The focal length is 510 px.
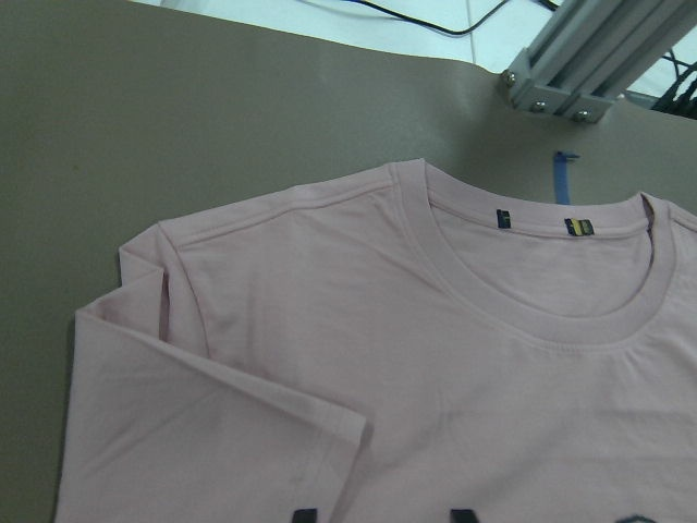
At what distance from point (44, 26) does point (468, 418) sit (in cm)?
30.6

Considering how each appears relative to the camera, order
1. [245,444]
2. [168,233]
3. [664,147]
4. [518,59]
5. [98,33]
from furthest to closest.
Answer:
[664,147] → [518,59] → [98,33] → [168,233] → [245,444]

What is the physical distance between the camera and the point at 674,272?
0.32 m

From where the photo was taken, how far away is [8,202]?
9.28 inches

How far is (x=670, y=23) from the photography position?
27.3 centimetres

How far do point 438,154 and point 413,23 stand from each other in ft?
0.83

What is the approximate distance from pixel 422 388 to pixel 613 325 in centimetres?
12.7

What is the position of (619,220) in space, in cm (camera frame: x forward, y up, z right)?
(32.5, 2.8, 17.4)

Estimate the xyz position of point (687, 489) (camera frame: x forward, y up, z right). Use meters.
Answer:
(0.267, -0.120, 0.180)

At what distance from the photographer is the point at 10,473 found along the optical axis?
0.647 ft

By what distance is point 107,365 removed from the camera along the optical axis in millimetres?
220

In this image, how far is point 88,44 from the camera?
27.8cm

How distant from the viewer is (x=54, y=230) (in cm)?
23.6

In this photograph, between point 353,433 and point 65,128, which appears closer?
point 353,433

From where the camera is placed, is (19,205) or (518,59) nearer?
(19,205)

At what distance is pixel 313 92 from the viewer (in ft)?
0.99

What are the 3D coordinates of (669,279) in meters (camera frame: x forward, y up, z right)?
(0.318, -0.009, 0.202)

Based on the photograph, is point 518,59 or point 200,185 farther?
point 518,59

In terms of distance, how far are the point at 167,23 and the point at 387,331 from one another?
0.22 metres

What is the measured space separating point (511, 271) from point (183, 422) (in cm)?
19.0

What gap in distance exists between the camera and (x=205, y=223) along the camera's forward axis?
10.06 inches

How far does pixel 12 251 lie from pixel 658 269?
359 millimetres

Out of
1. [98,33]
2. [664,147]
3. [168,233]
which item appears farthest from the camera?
[664,147]
